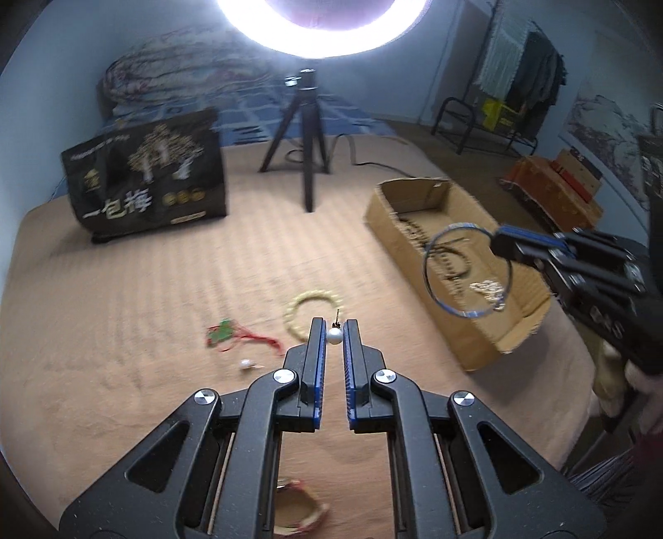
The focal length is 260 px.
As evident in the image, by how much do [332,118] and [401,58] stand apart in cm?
135.6

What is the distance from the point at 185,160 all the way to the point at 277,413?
0.302m

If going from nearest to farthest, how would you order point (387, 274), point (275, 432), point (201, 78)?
1. point (275, 432)
2. point (387, 274)
3. point (201, 78)

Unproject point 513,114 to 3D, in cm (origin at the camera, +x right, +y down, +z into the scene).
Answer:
(161.0, -130.8, 155.9)

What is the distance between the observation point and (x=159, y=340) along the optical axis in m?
0.205

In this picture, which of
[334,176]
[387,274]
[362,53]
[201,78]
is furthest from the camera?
[362,53]

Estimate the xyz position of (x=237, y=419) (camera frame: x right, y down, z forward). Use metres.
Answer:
(-0.030, 0.049, 0.065)

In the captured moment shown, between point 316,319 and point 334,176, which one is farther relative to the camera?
point 334,176

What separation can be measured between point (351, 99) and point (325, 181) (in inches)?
60.28

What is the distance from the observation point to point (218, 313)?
24.1 cm

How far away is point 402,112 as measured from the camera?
1.801 m

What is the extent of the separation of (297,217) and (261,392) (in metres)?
0.303

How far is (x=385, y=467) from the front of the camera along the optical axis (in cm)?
16.9

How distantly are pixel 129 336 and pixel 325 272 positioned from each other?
239 mm

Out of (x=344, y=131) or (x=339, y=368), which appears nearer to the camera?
(x=339, y=368)

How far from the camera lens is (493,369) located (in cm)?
24.6

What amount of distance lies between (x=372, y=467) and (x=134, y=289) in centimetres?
31.1

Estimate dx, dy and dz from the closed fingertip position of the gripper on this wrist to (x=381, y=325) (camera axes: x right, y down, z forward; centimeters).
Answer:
(5.3, 3.4, 13.5)

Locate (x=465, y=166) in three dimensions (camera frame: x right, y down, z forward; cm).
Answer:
(90.6, -65.3, 149.2)

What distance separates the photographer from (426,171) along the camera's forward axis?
538mm

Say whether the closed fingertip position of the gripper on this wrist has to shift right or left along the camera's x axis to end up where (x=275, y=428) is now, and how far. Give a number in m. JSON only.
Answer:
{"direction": "left", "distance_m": 0.017}

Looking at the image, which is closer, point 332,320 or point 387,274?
point 332,320

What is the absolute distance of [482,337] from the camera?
0.670 ft

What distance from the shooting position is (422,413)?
2.41 inches

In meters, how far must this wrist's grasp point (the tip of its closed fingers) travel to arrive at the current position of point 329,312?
0.136

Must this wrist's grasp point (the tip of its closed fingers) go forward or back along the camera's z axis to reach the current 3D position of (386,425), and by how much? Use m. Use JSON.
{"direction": "back", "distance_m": 0.063}

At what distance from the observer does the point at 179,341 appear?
211 millimetres
